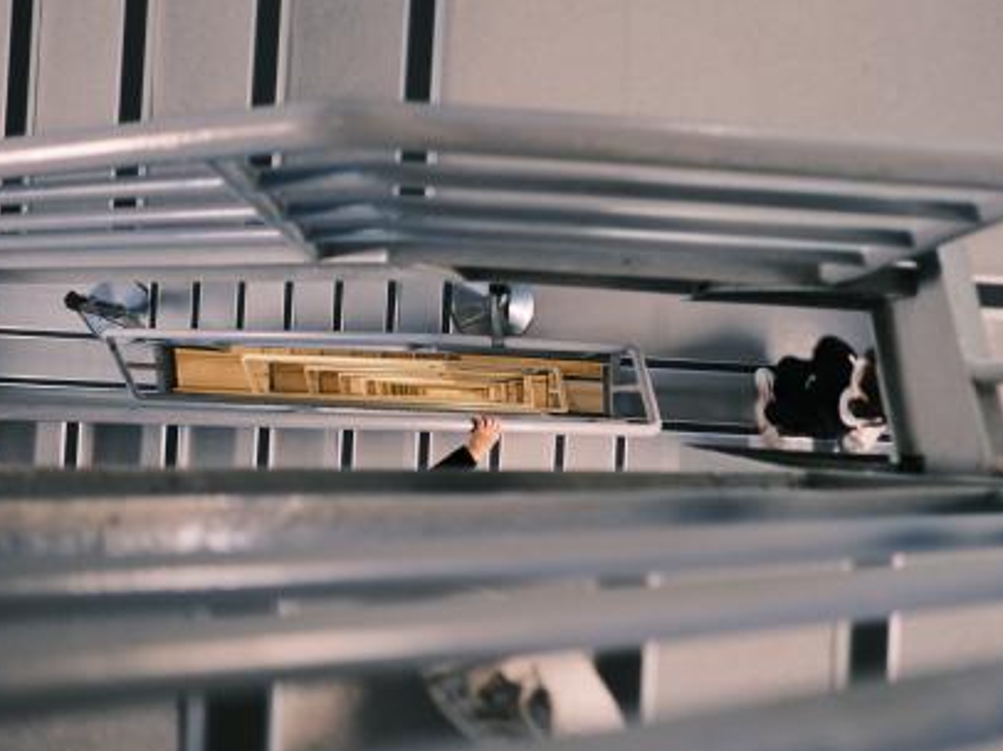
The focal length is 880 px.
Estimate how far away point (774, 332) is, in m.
3.668
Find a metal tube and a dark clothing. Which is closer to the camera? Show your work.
Metal tube: at (608, 186), depth ≈ 151.8 cm
Dark clothing: at (811, 391), depth ≈ 324.9 cm
Comparison: 151.8 < 324.9
Closer: metal tube
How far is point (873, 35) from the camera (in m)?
3.668
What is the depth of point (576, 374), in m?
3.463
